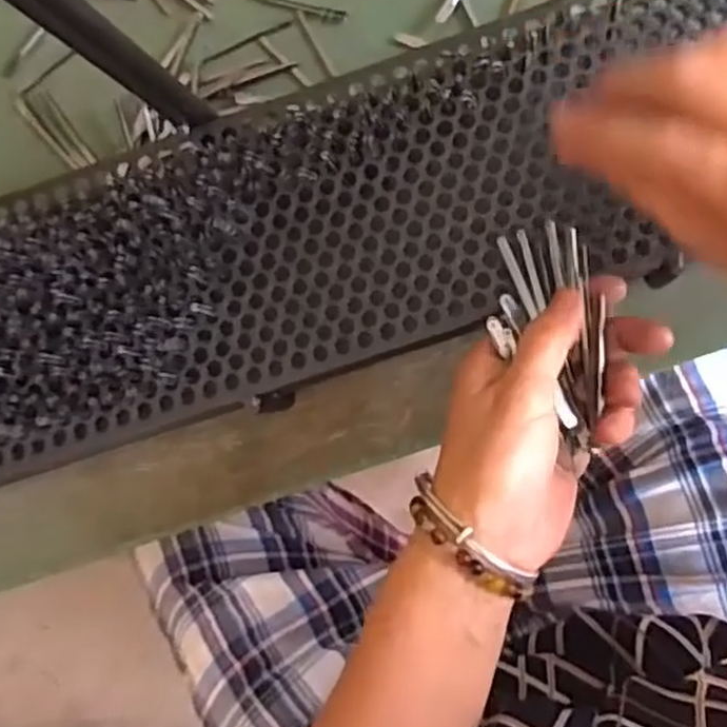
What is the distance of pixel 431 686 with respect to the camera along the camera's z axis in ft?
1.044

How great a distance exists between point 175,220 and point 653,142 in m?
0.243

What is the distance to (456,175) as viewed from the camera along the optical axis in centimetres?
37.3

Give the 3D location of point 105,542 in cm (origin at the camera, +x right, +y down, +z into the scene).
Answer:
(-14.9, 10.2, 48.4)

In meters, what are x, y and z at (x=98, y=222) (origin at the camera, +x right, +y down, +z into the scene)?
(-0.134, -0.074, 0.403)

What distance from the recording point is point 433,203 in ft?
1.233

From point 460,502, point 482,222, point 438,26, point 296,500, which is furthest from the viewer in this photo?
point 296,500

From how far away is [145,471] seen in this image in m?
0.481

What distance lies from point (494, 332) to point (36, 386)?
0.235m

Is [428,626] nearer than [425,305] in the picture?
Yes

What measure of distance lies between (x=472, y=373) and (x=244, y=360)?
0.123 m

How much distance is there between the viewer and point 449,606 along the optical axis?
0.308 metres

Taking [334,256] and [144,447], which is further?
[144,447]

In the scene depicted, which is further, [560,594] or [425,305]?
[560,594]

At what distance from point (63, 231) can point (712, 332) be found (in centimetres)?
35.4

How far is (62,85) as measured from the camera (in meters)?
0.500

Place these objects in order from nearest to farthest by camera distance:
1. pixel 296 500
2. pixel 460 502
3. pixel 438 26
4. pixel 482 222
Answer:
pixel 460 502
pixel 482 222
pixel 438 26
pixel 296 500

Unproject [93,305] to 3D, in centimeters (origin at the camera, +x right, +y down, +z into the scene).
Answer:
(-13.5, -3.2, 40.5)

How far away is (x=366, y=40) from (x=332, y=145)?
12.0 centimetres

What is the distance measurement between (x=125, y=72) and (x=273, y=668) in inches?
14.72

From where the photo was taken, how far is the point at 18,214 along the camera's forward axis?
41.6 centimetres

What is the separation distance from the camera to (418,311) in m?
0.379

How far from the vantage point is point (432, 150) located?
0.375 metres
